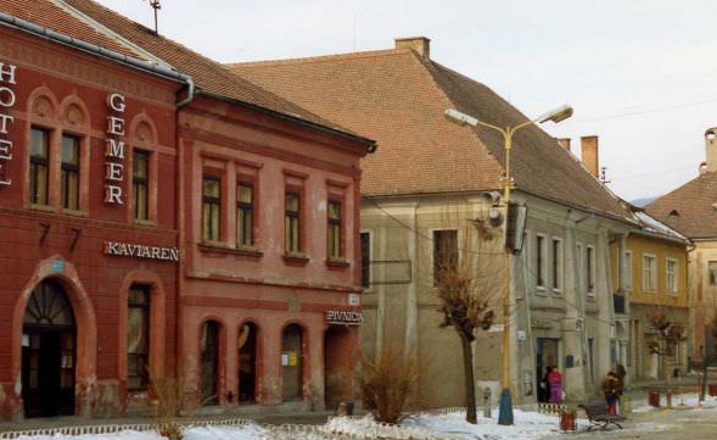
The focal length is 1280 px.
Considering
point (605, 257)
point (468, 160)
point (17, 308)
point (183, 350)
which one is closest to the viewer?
point (17, 308)

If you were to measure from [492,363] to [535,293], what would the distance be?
161 inches

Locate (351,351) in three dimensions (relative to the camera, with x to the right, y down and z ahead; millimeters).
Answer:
(-215, 3860, 37640)

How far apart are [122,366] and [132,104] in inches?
233

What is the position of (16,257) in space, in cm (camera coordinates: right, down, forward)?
(-683, 75, 2556)

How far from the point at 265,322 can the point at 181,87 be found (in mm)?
6927

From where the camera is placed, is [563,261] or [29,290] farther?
[563,261]

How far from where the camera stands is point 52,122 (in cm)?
2668

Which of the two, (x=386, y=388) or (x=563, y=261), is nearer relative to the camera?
(x=386, y=388)

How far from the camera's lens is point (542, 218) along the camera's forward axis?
47.6 metres

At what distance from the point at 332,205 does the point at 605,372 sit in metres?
20.9

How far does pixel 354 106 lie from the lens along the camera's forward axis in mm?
49363

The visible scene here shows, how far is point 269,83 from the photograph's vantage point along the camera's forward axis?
51943 millimetres

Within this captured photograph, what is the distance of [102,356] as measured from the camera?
91.5 feet

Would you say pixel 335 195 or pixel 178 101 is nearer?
pixel 178 101

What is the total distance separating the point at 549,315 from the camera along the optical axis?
47.6 metres

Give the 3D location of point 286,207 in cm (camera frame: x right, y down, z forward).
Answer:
(-197, -33, 3509)

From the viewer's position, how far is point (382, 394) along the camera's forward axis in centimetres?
2871

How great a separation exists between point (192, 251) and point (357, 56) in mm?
22444

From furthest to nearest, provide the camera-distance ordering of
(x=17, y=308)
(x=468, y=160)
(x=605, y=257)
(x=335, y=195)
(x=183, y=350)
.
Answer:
1. (x=605, y=257)
2. (x=468, y=160)
3. (x=335, y=195)
4. (x=183, y=350)
5. (x=17, y=308)

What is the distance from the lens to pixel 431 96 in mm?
48660

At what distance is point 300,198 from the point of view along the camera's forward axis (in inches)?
1405

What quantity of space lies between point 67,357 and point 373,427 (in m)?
6.77
